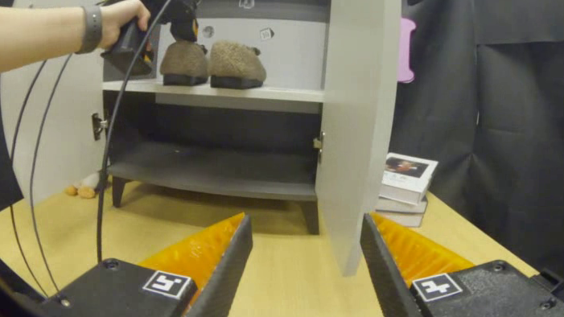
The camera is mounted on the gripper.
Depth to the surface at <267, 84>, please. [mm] 673 millimeters
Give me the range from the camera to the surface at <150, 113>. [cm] 66 centimeters
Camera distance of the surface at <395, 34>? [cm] 16 centimeters
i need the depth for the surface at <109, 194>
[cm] 58 centimeters
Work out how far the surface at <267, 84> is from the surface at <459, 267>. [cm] 67 centimeters
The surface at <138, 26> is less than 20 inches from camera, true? yep
